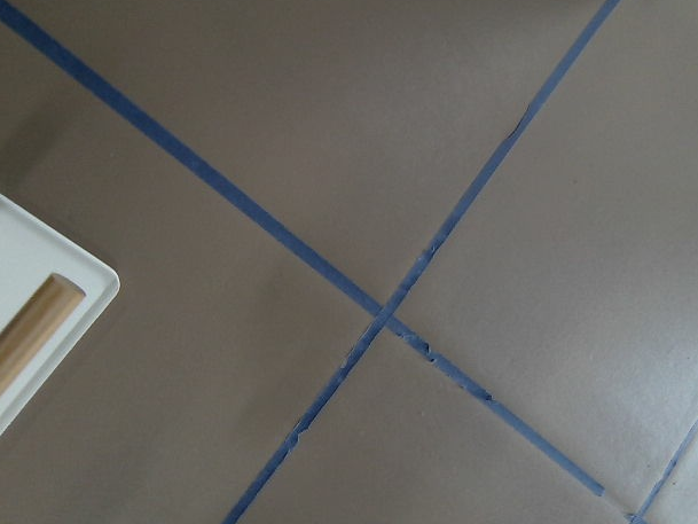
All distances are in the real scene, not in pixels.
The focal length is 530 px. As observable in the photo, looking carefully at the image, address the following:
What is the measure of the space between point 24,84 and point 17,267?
0.098m

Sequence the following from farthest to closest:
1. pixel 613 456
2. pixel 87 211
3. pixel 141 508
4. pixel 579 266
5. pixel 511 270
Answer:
pixel 613 456, pixel 579 266, pixel 511 270, pixel 141 508, pixel 87 211

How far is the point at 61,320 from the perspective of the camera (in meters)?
0.211

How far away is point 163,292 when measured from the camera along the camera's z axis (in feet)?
1.062

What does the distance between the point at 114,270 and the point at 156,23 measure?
0.465 ft

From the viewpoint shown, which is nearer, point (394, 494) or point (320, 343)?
point (320, 343)

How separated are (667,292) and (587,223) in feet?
0.432

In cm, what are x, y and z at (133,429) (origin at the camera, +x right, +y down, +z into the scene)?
(-13.4, 10.4, 33.0)

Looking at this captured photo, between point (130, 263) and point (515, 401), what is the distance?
0.327m

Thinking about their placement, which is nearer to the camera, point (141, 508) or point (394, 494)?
point (141, 508)

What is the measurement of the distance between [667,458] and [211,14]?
0.590 meters

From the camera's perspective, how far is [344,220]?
0.363 m

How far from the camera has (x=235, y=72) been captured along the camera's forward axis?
0.320 m

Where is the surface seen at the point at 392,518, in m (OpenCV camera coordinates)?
(0.035, 0.205, 0.421)

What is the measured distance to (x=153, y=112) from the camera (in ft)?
1.003

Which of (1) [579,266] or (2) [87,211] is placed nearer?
(2) [87,211]

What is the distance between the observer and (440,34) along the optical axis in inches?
14.57

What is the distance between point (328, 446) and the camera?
0.387 metres

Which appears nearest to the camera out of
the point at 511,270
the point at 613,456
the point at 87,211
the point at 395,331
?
the point at 87,211

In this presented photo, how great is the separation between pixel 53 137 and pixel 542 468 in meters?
0.463

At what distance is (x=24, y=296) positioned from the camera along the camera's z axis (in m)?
0.293

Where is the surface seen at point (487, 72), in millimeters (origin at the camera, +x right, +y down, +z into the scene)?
(101, -138, 390)

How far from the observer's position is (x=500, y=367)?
1.444 ft
